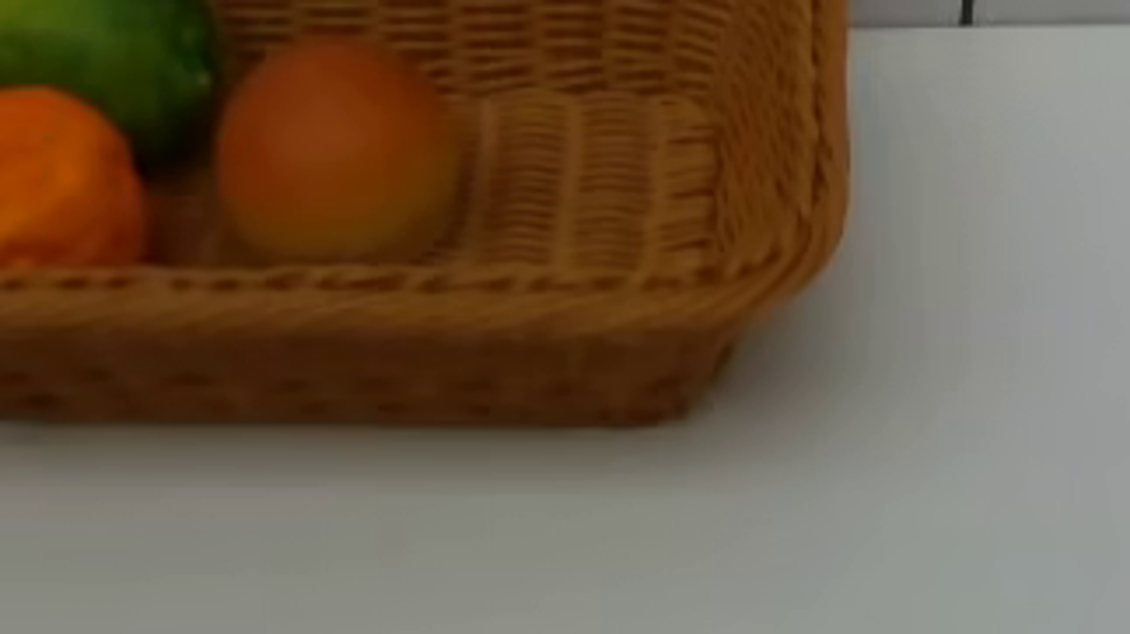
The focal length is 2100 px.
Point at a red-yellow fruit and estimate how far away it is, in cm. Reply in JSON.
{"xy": [337, 141], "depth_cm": 55.4}
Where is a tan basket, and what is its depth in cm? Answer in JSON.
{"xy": [634, 29], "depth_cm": 62.8}
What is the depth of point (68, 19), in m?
0.576
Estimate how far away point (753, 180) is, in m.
0.566
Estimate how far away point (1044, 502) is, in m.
0.520
